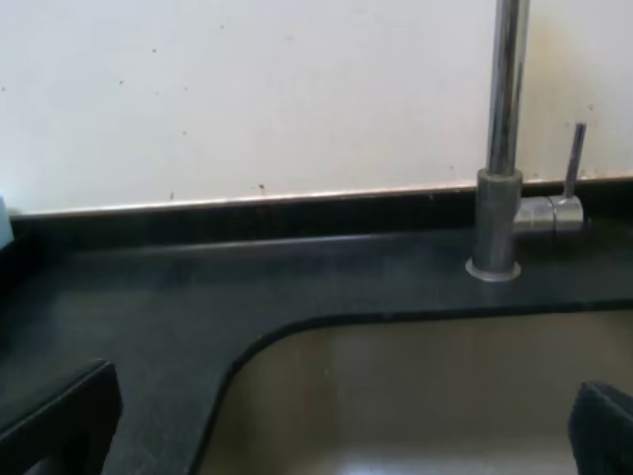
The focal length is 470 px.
(1) i need the depth for the tap at (505, 114)
Solution: The tap at (505, 114) sits about 36.3 centimetres away.
(2) What's the sideways correction so the jaws line up with the tap at (505, 114)?
Solution: 12.0 centimetres right.
